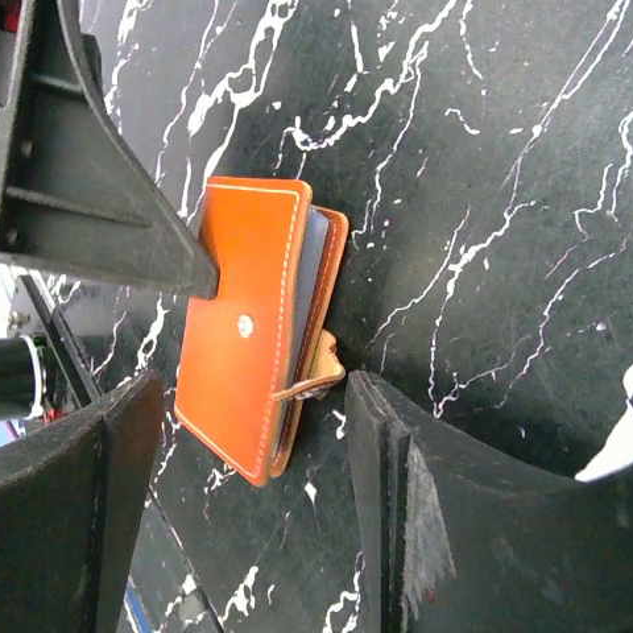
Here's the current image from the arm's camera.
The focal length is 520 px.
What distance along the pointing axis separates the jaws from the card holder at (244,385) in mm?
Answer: 20 mm
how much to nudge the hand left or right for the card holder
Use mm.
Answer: 5 mm to the left
